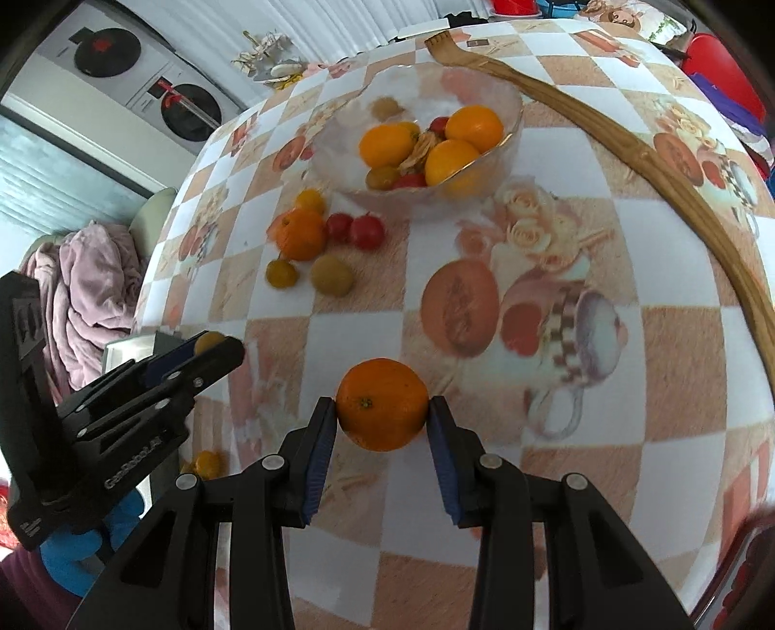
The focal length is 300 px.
Query: How far does the camera sit from the orange?
Result: 10.8 cm
Query: how wide the orange is?
Result: 3.6 cm
